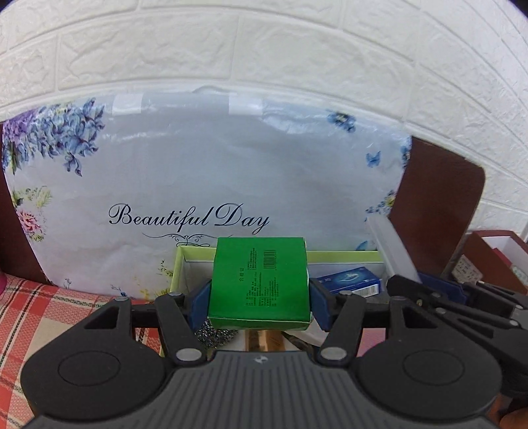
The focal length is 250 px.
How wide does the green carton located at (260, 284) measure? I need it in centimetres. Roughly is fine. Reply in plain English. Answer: To grasp the green carton located at (260, 284), the gripper must open about 6 cm.
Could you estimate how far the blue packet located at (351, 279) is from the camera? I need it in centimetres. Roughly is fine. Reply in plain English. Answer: In this image, the depth of the blue packet located at (351, 279) is roughly 28 cm.
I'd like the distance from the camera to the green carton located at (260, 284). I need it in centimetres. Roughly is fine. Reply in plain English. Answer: The green carton located at (260, 284) has a depth from the camera of 14 cm.
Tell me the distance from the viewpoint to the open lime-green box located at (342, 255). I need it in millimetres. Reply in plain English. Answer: The distance from the camera to the open lime-green box located at (342, 255) is 284 mm.
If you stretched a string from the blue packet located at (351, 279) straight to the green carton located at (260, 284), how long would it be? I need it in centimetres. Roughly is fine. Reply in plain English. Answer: The distance of the blue packet located at (351, 279) from the green carton located at (260, 284) is about 18 cm.
